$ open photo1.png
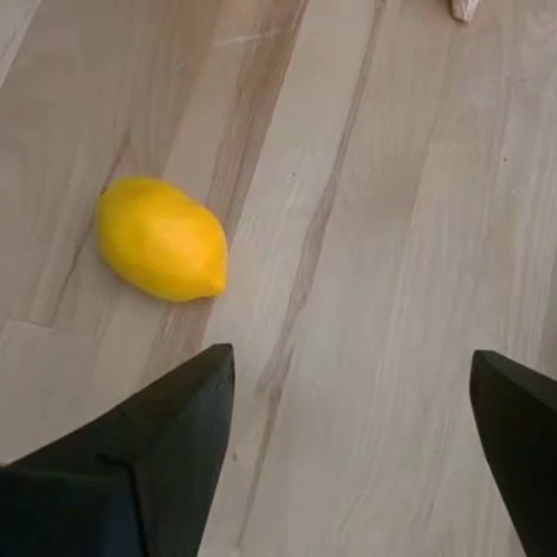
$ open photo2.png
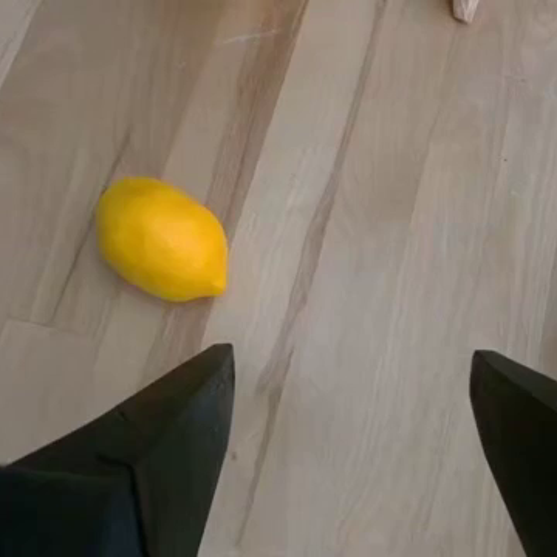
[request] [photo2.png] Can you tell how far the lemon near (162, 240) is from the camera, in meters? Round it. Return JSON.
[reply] {"estimate_m": 0.22}
